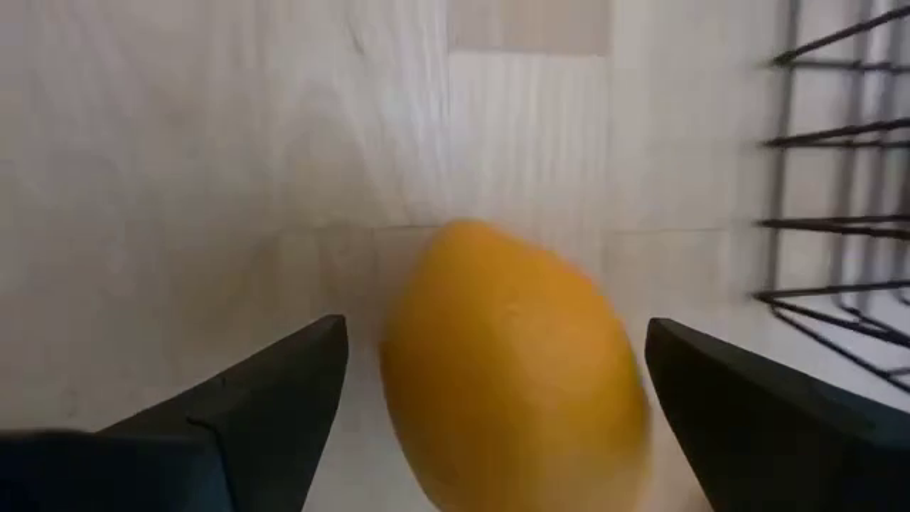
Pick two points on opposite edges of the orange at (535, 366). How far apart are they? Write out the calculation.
Physical size ≈ 5.3 cm
Opposite edges: (381, 366), (634, 366)
Size in pixels = 634 - 381 = 253 px
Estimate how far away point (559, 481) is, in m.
0.08
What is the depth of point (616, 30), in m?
0.13
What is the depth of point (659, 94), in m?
0.14
